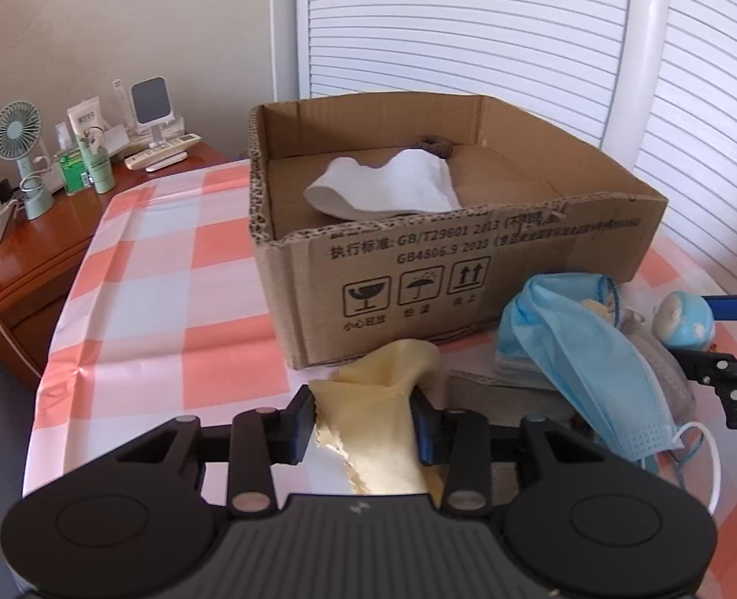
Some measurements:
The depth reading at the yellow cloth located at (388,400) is 11.5 centimetres.
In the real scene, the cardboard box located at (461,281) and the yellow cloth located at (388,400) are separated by 7.2 centimetres, point to point.
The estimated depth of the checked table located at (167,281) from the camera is 22.1 centimetres.
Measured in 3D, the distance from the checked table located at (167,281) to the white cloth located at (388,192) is 16.1 centimetres.
